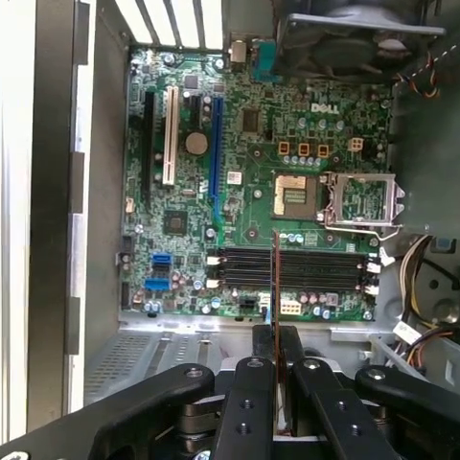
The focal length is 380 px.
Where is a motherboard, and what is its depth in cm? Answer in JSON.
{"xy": [241, 153], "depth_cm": 35.3}
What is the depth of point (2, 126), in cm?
35.1
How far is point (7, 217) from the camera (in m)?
0.357
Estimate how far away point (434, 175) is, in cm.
29.3
